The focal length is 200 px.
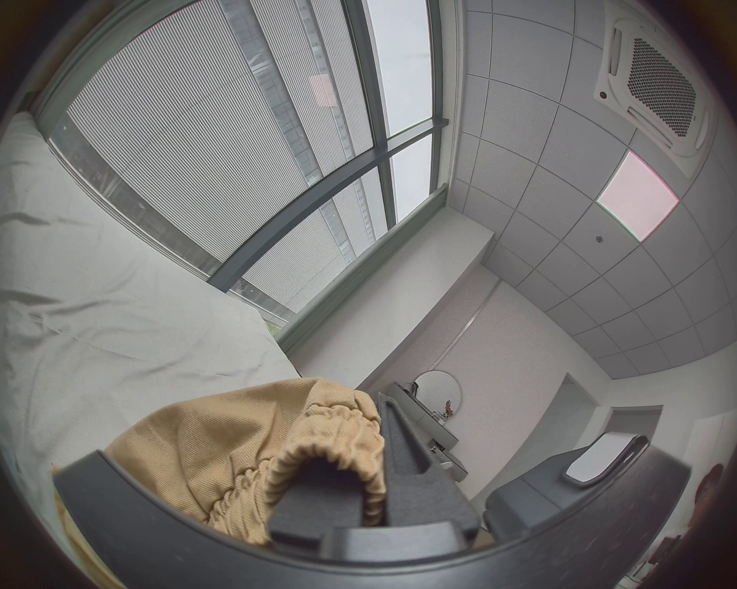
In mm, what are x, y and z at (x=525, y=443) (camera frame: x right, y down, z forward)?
(2130, 2008, 1844)

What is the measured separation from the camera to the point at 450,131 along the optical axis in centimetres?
166.9

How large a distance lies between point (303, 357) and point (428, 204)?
7.607 ft

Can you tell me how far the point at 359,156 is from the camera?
4.649 ft

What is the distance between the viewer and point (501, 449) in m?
1.90

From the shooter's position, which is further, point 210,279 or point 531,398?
point 531,398

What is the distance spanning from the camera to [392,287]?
222.6cm

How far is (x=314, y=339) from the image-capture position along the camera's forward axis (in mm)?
2123

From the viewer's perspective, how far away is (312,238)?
1.55m

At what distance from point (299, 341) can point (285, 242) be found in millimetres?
1103

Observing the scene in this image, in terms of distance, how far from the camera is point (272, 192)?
45.31 inches

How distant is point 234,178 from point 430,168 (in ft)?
6.98

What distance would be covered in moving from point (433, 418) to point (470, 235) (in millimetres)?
2288

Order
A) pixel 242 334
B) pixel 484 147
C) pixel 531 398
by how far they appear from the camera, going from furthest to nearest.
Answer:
pixel 531 398 > pixel 484 147 > pixel 242 334

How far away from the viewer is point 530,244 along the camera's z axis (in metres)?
1.93

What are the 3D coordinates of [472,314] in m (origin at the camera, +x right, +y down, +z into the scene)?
(1.502, 0.280, 2.667)

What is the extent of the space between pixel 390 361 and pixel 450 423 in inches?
47.38

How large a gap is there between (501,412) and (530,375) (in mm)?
675

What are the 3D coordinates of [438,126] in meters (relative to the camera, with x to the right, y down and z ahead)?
(0.722, -1.730, 1.593)

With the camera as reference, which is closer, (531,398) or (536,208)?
(536,208)

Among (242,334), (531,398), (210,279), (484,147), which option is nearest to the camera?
(242,334)

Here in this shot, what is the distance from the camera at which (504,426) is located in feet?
6.63

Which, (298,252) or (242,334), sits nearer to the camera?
(242,334)
